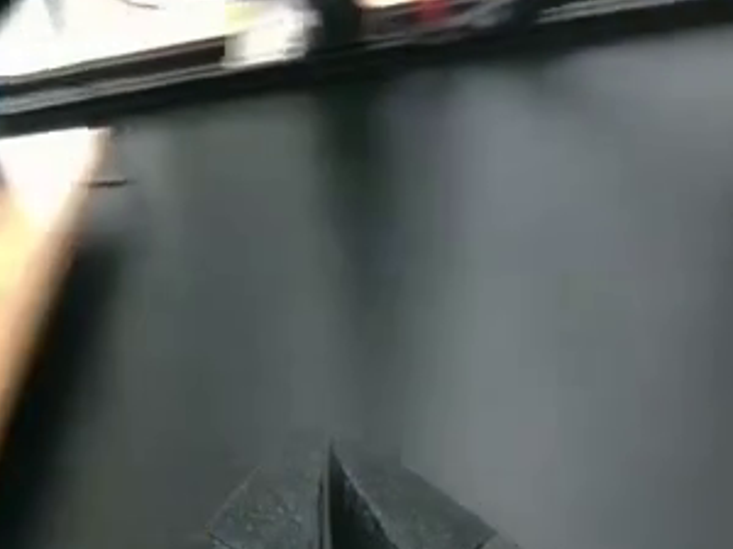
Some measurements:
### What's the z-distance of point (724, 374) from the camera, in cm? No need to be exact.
39 cm

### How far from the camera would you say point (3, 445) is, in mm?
402 mm

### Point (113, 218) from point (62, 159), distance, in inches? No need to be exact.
2 in

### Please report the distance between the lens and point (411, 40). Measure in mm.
632 mm

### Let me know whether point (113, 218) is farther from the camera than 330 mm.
Yep

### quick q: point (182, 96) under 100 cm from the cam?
Yep

